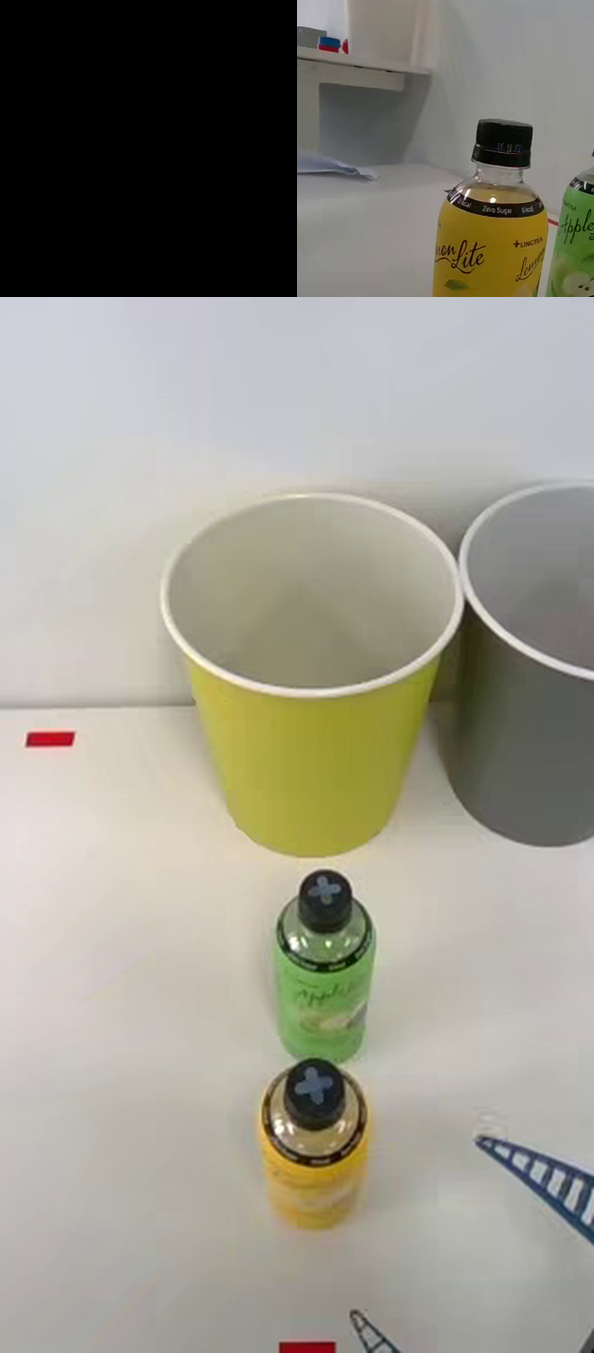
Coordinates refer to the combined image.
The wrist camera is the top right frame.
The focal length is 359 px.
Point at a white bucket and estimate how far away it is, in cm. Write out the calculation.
Location: (379, 6)
Edges: (344, 2), (419, 11)
Apparent span = sqrt((419 - 344)^2 + (11 - 2)^2) = 76 px
Actual span: about 18.9 cm
Distance from the camera = focal length * actual span / apparent span = 359 * 18.9 / 76 = 89.3 cm
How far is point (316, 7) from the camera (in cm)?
130.3
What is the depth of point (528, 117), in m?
0.761
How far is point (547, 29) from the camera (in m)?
0.698
